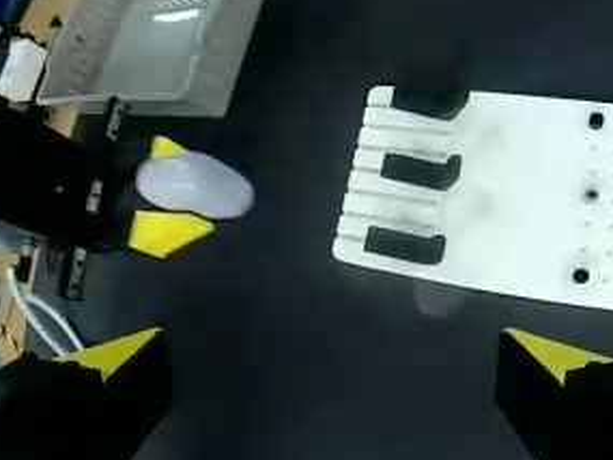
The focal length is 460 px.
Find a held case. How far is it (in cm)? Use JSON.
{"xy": [198, 183], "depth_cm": 20.3}
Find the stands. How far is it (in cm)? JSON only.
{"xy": [418, 170], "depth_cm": 34.6}
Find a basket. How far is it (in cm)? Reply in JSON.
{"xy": [153, 22], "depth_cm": 59.1}
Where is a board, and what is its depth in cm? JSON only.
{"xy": [549, 216], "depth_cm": 31.5}
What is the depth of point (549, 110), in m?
0.336
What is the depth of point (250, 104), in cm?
46.8
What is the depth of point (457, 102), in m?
0.334
